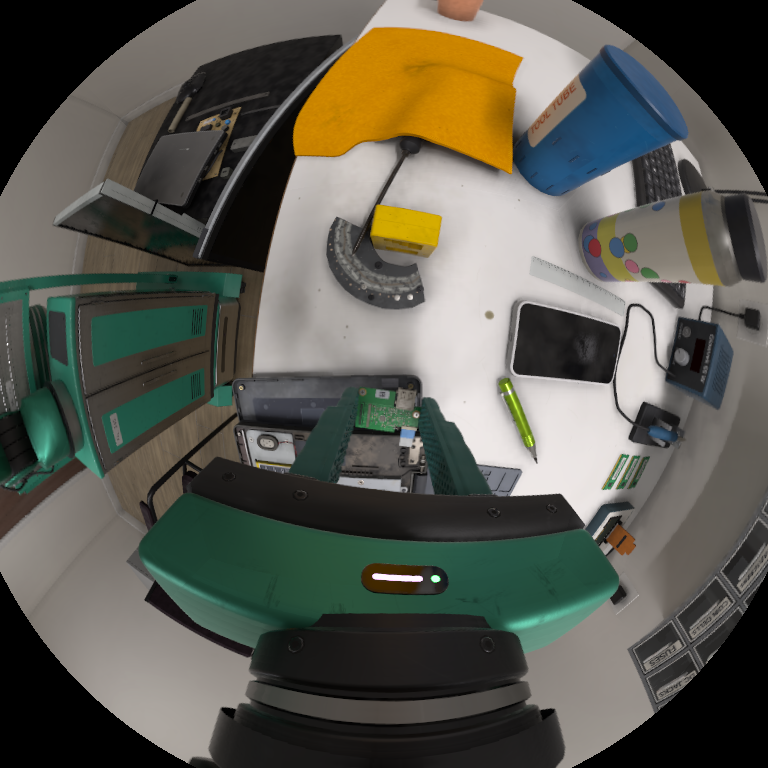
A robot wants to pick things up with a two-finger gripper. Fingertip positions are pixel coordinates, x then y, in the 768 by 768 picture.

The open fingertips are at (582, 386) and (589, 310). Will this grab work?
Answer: Yes

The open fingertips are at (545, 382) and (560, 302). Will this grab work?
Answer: Yes

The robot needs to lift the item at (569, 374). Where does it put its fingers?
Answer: [[562, 386], [575, 305]]

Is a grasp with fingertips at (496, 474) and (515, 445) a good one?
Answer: No

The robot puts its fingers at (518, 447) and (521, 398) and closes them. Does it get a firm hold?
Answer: No

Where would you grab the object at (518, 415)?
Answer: [[505, 433], [533, 414]]

